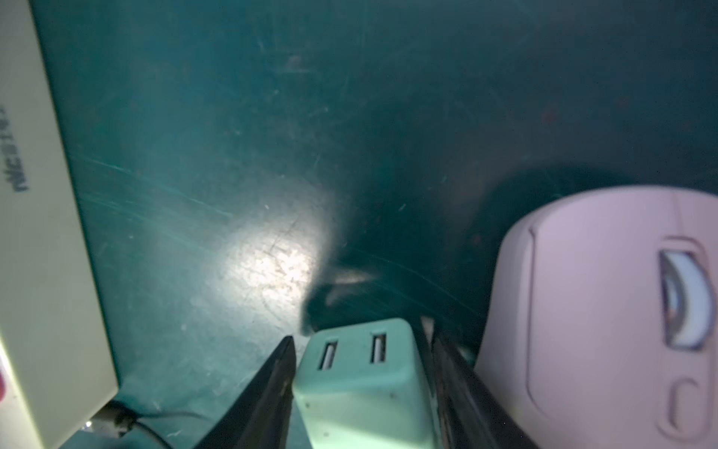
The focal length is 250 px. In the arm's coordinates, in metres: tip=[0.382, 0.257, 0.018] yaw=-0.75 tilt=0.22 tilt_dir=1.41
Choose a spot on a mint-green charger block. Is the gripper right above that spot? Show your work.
Mint-green charger block: pixel (360, 387)
Going straight down, the gripper lands at: (372, 357)
Error right in the image ≈ -0.002 m
Error up in the image ≈ 0.012 m (as if seen from straight overhead; perspective puts the point's pixel below the landing spot)
Image right, in the arm's axes = (cos(yaw), sin(yaw)) = (cos(-0.75), sin(-0.75)) = (0.732, -0.682)
Image up, in the arm's axes = (-sin(yaw), cos(yaw)) = (0.682, 0.732)
Move = error right * image right + error up * image up = -0.002 * (0.732, -0.682) + 0.012 * (0.682, 0.732) = (0.007, 0.010) m
New position = tip + move = (0.382, 0.257) + (0.007, 0.010) = (0.389, 0.267) m
Distance to move = sqrt(0.007^2 + 0.010^2) = 0.012 m
Lined up (within 0.02 m)? 0.012 < 0.02, so yes
